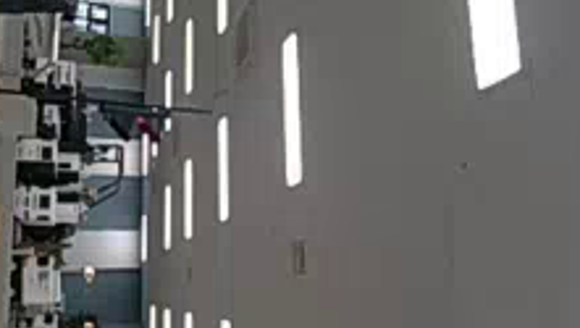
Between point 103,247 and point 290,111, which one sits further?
point 103,247

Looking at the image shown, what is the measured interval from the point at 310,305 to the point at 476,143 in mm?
2155

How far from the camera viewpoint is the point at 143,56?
45.063 ft

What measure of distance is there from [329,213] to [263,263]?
1540 millimetres

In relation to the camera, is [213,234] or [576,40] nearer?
[576,40]

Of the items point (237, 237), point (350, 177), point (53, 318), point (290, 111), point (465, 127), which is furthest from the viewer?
point (53, 318)

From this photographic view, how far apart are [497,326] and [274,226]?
294.8cm

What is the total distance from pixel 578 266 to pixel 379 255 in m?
1.432

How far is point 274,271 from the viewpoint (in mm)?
4993

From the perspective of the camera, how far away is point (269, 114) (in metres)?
5.317

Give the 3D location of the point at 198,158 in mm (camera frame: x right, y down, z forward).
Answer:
(-1329, -71, 8293)

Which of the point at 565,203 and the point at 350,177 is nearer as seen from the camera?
the point at 565,203

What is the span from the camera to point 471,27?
252.8cm

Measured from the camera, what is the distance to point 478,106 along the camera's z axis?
8.082 ft

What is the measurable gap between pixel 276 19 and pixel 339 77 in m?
1.606

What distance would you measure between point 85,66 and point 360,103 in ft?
37.528

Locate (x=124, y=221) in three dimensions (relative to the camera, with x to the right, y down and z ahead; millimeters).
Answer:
(-4074, 1432, 14053)

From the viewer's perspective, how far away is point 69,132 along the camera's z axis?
9778mm

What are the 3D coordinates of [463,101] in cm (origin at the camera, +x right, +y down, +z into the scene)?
(78.2, -28.4, 257.6)

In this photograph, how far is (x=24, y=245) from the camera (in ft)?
29.332

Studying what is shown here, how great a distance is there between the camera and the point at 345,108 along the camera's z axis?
377.6cm

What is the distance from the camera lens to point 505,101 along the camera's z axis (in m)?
2.302

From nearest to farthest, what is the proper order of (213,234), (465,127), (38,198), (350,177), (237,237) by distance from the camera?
(465,127), (350,177), (237,237), (213,234), (38,198)
